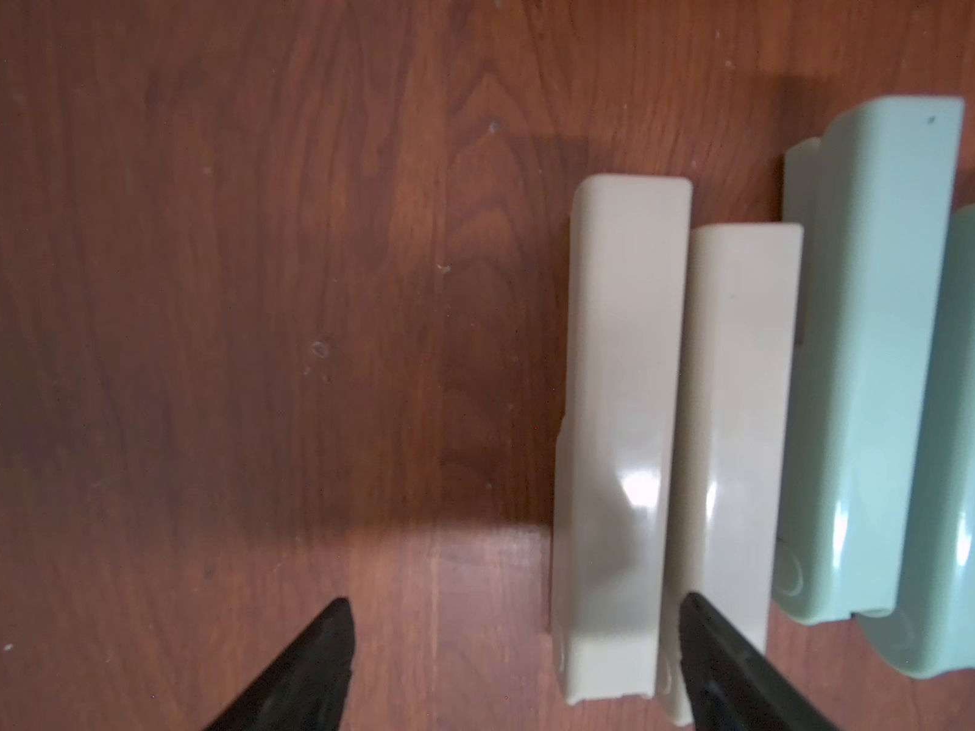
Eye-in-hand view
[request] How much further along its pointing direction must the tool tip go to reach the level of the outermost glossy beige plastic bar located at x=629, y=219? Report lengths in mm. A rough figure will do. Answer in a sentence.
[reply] The outermost glossy beige plastic bar located at x=629, y=219 lies ahead of the gripper tips, along the gripper axis, by 41 millimeters.
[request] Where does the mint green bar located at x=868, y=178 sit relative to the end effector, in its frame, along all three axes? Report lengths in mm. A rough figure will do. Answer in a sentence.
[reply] Measured from the fingertips in the gripper frame, the mint green bar located at x=868, y=178 lies 90 millimeters to the right, 81 millimeters up and 54 millimeters forward.
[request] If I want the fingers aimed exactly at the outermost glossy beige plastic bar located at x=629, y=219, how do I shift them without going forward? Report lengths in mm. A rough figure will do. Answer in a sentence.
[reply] To line the gripper up with the outermost glossy beige plastic bar located at x=629, y=219, it should move 25 millimeters to the right and 74 millimeters up.
